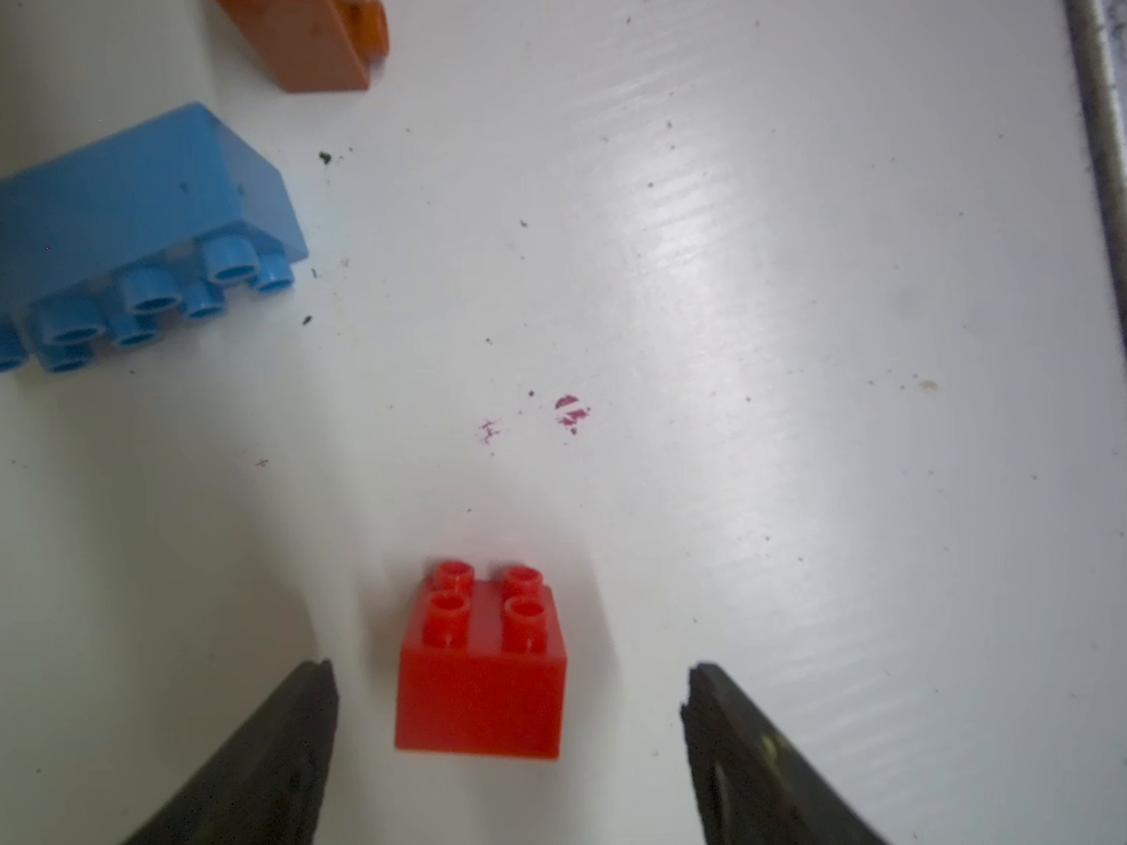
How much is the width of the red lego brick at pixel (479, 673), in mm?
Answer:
31 millimeters.
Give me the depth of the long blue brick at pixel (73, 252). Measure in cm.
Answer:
8.4 centimeters.
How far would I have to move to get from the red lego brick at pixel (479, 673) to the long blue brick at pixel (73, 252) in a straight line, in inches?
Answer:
3.9 inches.
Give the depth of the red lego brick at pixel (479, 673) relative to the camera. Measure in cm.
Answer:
9.2 centimeters.
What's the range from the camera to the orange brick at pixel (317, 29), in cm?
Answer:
9.0 centimeters.
